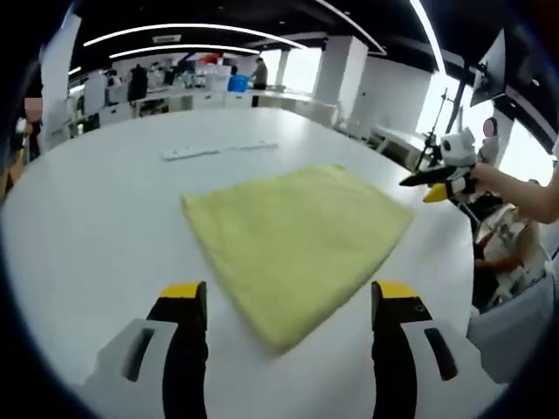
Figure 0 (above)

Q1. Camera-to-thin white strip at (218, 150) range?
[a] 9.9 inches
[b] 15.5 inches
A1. b

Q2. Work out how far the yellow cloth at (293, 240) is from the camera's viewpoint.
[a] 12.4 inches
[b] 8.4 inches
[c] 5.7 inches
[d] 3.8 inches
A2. b

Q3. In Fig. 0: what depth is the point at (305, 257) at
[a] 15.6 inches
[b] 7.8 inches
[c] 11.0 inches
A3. b

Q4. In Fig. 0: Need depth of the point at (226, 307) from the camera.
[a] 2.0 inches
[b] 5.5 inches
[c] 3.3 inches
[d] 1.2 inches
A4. b

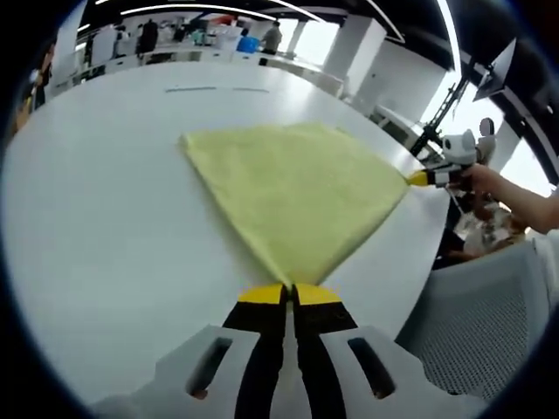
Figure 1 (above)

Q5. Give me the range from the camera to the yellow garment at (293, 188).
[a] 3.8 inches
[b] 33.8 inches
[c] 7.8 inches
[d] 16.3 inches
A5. c

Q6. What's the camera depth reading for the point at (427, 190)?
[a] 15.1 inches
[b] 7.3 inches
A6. a

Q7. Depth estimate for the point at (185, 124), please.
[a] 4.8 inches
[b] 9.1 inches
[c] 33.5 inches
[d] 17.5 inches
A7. b

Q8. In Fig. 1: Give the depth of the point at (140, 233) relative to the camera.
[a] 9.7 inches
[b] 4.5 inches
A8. b

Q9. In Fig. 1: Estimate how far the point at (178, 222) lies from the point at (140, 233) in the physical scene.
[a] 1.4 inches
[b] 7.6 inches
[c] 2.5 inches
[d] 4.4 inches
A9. a

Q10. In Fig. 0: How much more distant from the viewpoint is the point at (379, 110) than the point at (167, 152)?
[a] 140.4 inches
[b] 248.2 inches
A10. a

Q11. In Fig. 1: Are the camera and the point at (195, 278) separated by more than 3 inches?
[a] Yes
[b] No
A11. a

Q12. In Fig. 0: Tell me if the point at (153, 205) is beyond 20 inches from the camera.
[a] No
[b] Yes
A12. a

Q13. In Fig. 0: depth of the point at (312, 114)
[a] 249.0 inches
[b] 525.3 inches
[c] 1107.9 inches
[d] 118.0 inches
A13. d

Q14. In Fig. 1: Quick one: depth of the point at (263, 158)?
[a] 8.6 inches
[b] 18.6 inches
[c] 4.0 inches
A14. a

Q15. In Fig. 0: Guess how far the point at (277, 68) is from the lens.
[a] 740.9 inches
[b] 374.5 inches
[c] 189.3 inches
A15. c

